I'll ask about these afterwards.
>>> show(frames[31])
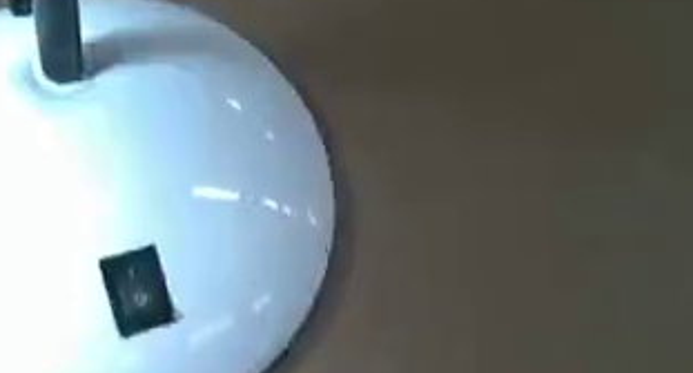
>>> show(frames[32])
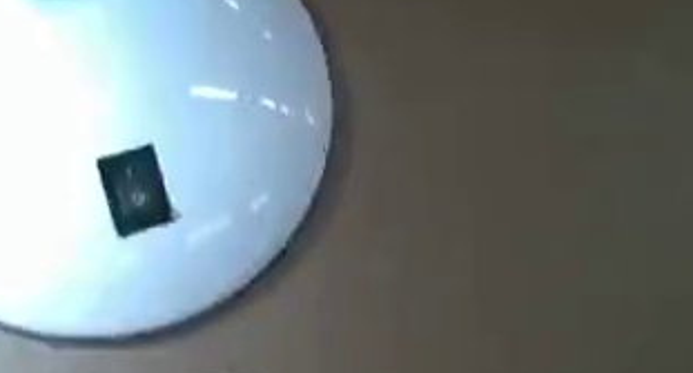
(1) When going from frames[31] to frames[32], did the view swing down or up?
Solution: down
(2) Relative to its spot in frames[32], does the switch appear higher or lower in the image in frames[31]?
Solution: lower
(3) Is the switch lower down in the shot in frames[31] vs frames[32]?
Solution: yes
